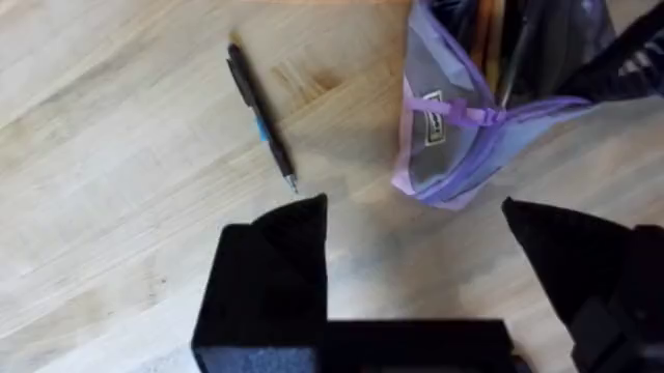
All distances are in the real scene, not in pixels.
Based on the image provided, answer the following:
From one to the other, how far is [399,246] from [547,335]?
15.5 centimetres

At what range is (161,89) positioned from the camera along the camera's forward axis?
0.364 meters

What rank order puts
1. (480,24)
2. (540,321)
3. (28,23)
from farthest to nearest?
(28,23)
(540,321)
(480,24)

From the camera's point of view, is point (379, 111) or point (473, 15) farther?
point (379, 111)

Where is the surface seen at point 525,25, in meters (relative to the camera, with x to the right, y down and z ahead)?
(0.152, -0.128, 0.292)

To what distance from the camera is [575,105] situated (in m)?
0.258

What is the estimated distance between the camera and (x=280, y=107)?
35.4cm

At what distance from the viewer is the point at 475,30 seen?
0.300m

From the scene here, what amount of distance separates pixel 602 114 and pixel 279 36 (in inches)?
11.57

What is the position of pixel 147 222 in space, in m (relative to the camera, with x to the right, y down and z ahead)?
(-0.179, 0.031, 0.374)

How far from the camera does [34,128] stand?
37.9 cm

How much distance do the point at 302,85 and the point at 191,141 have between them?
12.0 centimetres

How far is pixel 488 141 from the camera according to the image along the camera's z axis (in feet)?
0.836

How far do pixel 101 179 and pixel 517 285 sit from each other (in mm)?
410

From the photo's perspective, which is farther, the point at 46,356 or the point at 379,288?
the point at 46,356

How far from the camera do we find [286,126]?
35.5 cm

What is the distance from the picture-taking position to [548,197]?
336 mm

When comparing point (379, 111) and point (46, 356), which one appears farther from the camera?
point (46, 356)

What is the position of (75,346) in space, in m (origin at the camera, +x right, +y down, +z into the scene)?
(-0.263, 0.162, 0.391)

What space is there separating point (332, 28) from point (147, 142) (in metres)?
0.208

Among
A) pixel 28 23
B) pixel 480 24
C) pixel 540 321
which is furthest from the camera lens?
pixel 28 23

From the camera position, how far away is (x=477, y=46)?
11.77 inches
